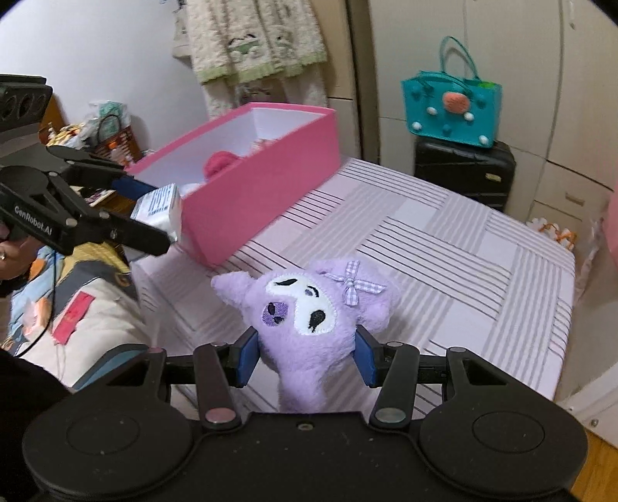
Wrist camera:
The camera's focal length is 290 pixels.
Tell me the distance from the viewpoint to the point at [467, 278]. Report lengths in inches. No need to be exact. roughly 11 in
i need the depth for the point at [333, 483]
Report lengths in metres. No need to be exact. roughly 0.04 m
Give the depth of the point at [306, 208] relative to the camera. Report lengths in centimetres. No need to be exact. roughly 40 cm
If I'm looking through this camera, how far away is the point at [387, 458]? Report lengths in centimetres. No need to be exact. roughly 5 cm
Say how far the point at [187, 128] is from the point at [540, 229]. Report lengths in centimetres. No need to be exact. roughly 179 cm
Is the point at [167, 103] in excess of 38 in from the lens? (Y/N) Y
